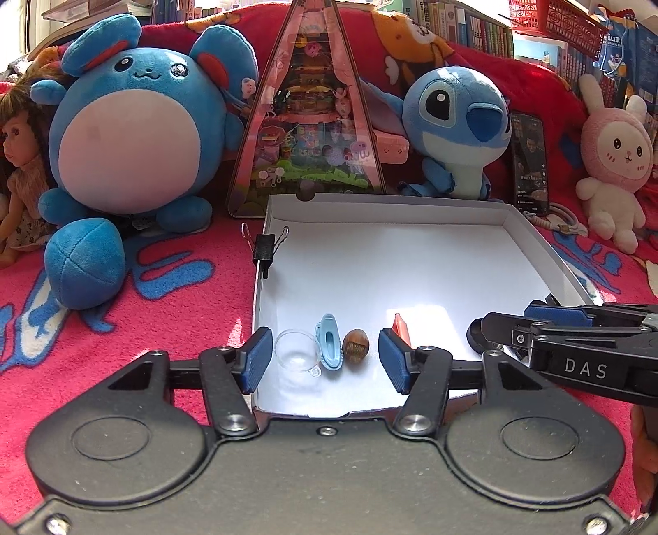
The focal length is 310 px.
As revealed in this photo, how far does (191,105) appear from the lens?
238mm

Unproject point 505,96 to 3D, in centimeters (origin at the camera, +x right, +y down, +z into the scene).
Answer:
(26.6, -24.3, 35.4)

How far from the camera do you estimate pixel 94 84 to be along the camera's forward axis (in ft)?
0.608

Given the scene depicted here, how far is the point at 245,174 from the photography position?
1.003 feet

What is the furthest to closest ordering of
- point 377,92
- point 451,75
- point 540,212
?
point 540,212 > point 377,92 > point 451,75

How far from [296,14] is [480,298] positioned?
11.95 inches

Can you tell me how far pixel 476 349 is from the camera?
0.681 feet

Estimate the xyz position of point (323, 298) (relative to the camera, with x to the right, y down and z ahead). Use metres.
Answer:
(-0.003, 0.031, 0.239)

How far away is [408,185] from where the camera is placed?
32.4cm

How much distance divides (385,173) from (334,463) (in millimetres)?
335

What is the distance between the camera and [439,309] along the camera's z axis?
0.239m

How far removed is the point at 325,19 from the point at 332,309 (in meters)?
0.250

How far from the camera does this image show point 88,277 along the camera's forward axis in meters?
0.184

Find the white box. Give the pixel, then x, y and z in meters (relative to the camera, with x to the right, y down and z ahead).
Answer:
[530, 238], at (0.238, -0.024, 0.302)

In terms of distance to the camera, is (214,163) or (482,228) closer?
(214,163)

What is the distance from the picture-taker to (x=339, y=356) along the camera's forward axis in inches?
7.46

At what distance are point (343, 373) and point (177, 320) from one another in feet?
0.420
